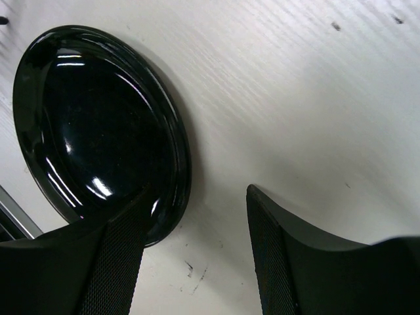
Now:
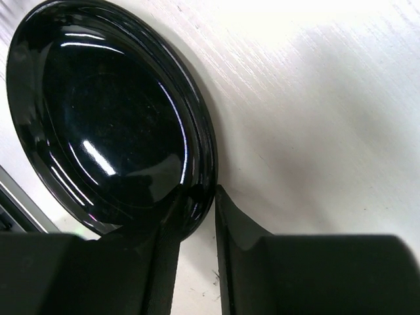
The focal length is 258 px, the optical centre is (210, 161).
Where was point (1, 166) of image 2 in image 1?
[1, 186]
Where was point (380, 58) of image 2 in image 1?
[277, 44]
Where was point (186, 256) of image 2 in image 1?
[161, 251]
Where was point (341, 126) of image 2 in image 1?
[262, 104]
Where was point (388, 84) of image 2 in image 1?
[288, 63]
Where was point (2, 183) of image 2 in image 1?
[1, 202]
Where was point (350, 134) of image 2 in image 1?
[270, 110]
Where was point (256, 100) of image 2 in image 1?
[194, 92]
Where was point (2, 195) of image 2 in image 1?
[1, 214]
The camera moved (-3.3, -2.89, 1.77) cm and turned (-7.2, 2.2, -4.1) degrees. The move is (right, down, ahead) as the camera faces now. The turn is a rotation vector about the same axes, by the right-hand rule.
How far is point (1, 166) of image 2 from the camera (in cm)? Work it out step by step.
Match in image 1: (1, 186)
Lens distortion: small
Corrected for the turn = (1, 186) rotated by (7.2, -2.2, 4.1) degrees = (-16, 138)
Shift in y = 138 − 166 = -28 px
Pixels from centre = 138 − 161 = -23 px
Depth = (focal length × move down − pixels from centre × move ahead) ÷ shift = (258 × (-2.89) − (-23) × 1.77) ÷ (-28) = (-745.62 − (-40.71)) ÷ (-28) = -704.91 ÷ (-28) = 25.2 cm
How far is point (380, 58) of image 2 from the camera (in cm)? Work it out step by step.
Match in image 1: (277, 44)
Lens distortion: small
Corrected for the turn = (277, 44) rotated by (7.2, -2.2, 4.1) degrees = (280, 9)
Shift in x = 280 − 380 = -100 px
Pixels from centre = 280 − 210 = 70 px
Depth = (focal length × move right − pixels from centre × move ahead) ÷ shift = (258 × (-3.3) − 70 × 1.77) ÷ (-100) = (-851.4 − 123.9) ÷ (-100) = -975.3 ÷ (-100) = 9.8 cm
